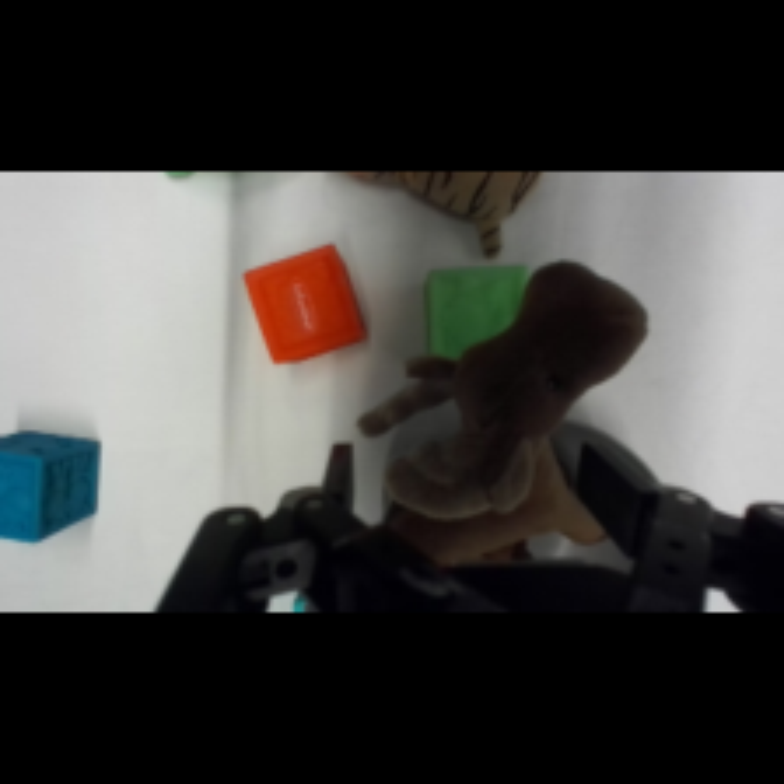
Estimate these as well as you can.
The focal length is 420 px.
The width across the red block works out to 56mm.
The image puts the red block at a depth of 241mm.
